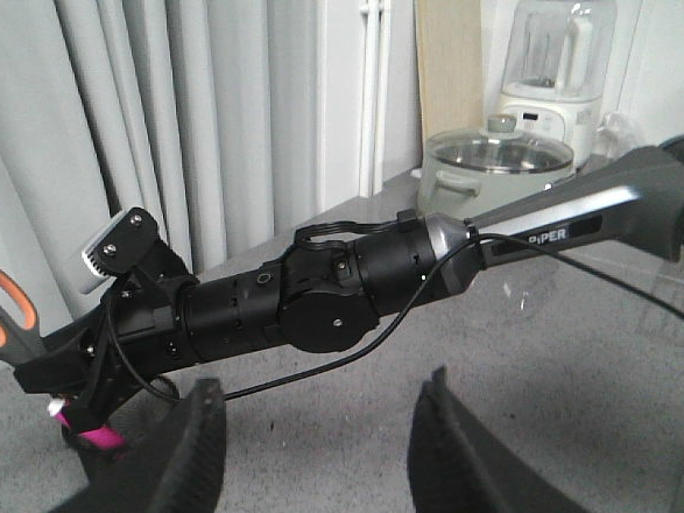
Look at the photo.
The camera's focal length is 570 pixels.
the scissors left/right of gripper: left
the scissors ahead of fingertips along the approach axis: 262 millimeters
